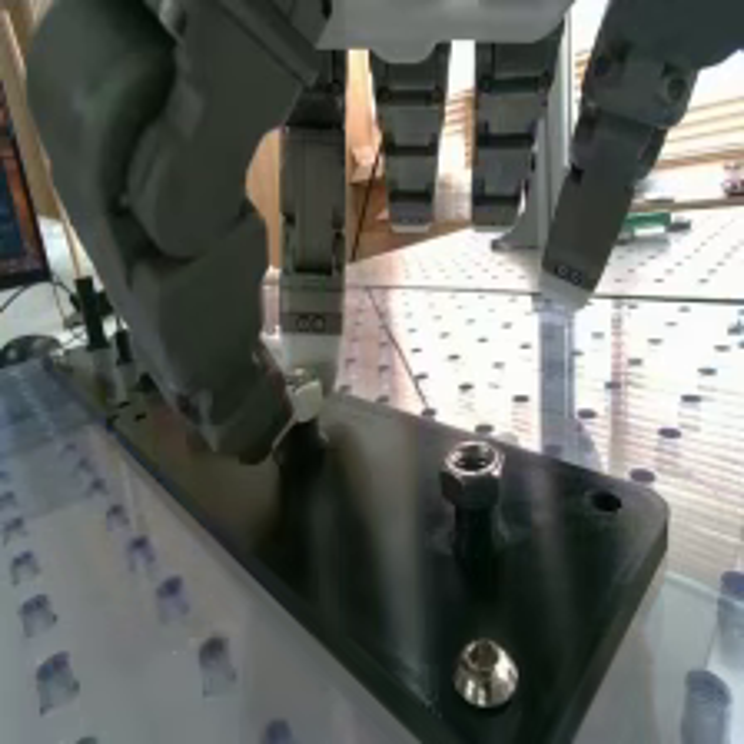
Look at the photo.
> open gripper how much for the larger nut at (469, 473) (inches)?
0.4 inches
